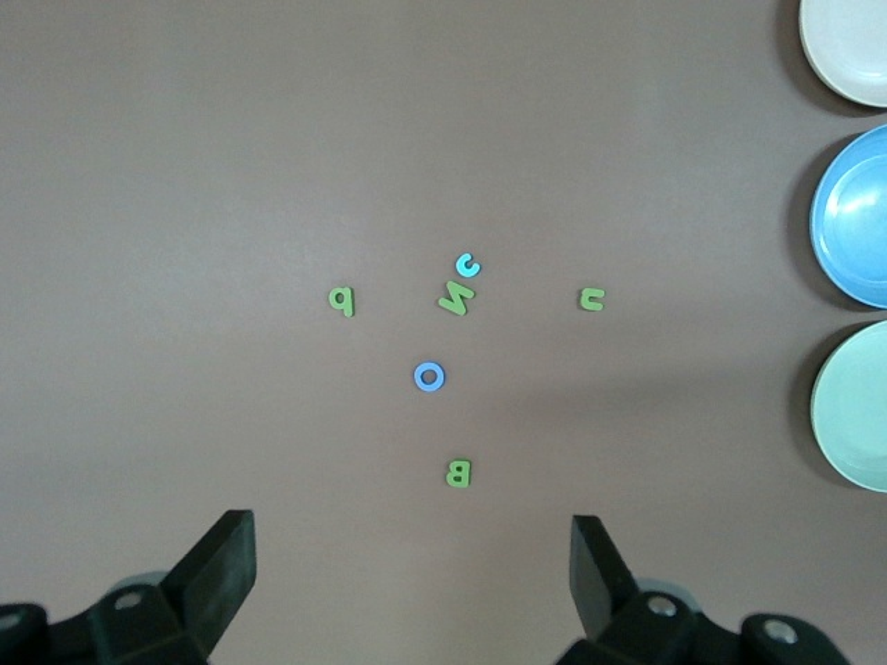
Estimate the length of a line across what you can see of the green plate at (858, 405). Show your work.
True span ≈ 15.9 cm
Opposite edges: (848, 338), (848, 480)
Apparent span = 480 − 338 = 142 px
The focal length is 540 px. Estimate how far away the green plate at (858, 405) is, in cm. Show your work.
Distance from the camera = focal length × true span / apparent span = 540 × 15.9 / 142 = 60.5 cm
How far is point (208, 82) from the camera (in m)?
0.578
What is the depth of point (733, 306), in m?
0.605
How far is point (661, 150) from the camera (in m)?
0.589
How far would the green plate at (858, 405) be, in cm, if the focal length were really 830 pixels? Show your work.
Distance from the camera = focal length × true span / apparent span = 830 × 15.9 / 142 = 92.9 cm
